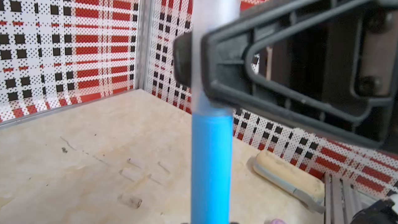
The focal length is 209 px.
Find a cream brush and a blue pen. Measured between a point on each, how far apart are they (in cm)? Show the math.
Cream brush: pixel (287, 179), depth: about 50.6 cm
Blue pen: pixel (209, 179), depth: about 6.4 cm
Gap in the image plane: about 22.7 cm
Depth gap = 50.6 - 6.4 = 44.2 cm
Total distance = sqrt(gap in the image plane^2 + depth gap^2) = sqrt(22.7^2 + 44.2^2) = 49.7 cm
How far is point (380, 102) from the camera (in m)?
0.078
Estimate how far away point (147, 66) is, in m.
0.839
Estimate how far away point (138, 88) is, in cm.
86.9
